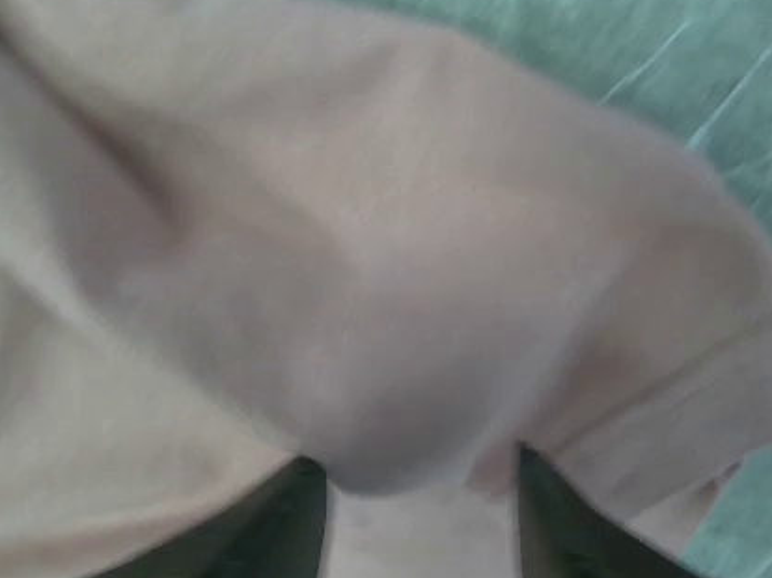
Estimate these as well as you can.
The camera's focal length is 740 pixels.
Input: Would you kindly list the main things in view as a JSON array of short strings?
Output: ["crumpled beige-pink fabric", "green surface with pale lines", "two dark gripper fingers"]
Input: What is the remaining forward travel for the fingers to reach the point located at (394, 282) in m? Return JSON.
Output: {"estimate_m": 0.036}
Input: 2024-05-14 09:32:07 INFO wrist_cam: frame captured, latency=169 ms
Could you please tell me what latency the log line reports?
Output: 169 ms
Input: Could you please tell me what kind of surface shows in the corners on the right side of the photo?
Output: A green surface with pale lines
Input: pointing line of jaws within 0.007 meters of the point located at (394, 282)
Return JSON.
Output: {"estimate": false}
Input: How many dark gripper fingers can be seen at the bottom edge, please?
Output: There are two dark gripper fingers.
